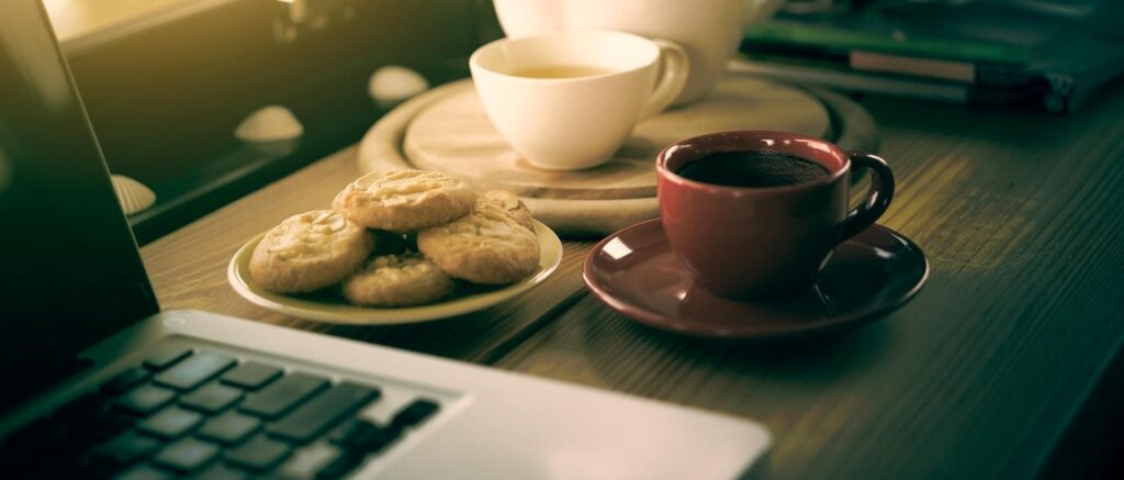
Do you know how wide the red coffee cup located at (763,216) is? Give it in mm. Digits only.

69

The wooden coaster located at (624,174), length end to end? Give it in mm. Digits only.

282

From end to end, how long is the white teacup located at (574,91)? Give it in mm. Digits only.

104

